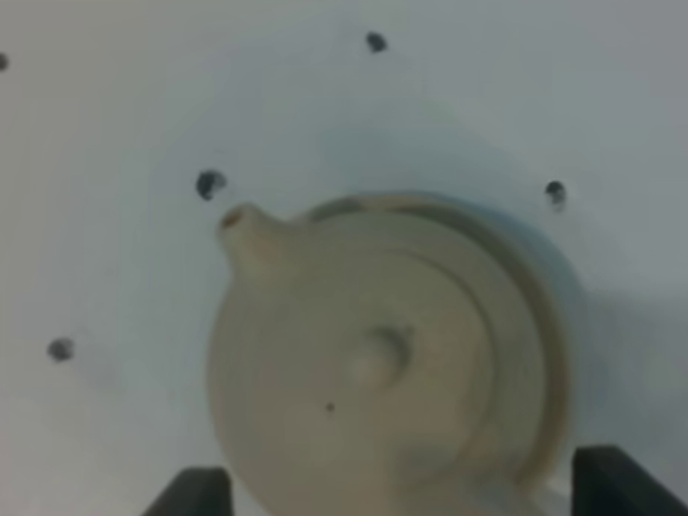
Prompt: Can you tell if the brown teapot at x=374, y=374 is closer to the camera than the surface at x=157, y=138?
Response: yes

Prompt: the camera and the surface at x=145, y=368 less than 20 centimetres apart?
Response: no

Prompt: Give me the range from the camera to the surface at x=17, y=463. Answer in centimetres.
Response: roughly 28.8 centimetres

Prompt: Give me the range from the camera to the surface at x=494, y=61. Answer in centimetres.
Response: roughly 29.0 centimetres

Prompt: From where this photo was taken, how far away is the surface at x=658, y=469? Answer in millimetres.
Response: roughly 269 millimetres

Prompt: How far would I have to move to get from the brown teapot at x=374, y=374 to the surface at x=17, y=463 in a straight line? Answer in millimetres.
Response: roughly 139 millimetres

